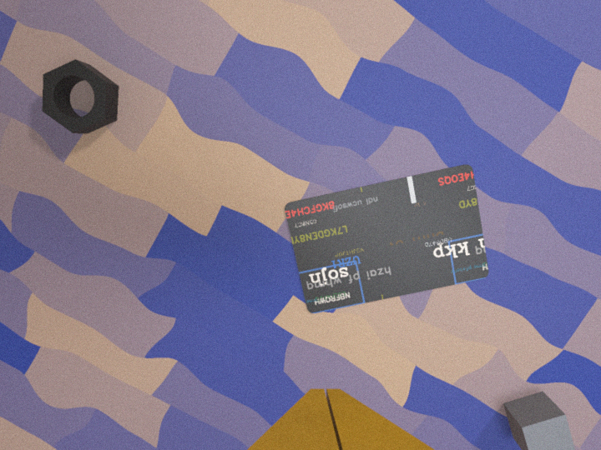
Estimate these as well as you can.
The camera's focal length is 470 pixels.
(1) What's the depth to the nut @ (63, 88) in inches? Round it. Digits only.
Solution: 8
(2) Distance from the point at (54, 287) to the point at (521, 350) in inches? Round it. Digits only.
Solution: 9
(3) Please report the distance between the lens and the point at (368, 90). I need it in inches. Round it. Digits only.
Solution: 8
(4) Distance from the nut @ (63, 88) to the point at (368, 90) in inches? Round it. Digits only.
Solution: 5
